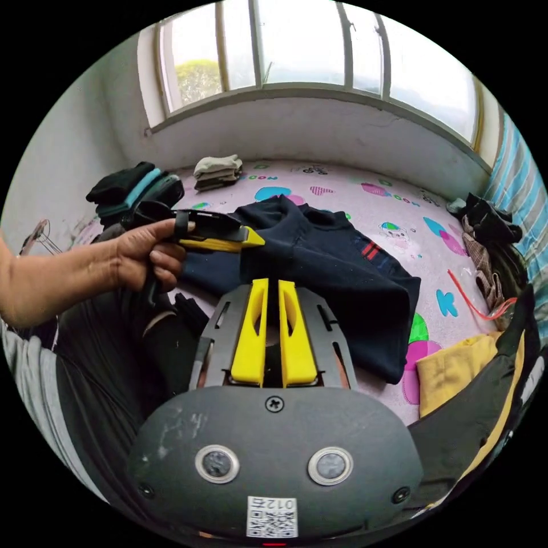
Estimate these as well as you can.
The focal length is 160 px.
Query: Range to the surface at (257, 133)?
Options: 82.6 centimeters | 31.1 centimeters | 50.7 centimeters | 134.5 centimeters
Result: 82.6 centimeters
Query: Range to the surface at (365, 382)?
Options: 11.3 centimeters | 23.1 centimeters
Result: 23.1 centimeters
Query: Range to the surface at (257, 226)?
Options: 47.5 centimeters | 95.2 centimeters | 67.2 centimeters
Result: 47.5 centimeters
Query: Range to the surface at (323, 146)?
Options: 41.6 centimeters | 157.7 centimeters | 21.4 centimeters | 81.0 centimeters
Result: 81.0 centimeters
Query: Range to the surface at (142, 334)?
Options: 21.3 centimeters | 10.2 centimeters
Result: 21.3 centimeters
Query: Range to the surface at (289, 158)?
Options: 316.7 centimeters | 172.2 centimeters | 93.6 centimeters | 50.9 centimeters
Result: 93.6 centimeters
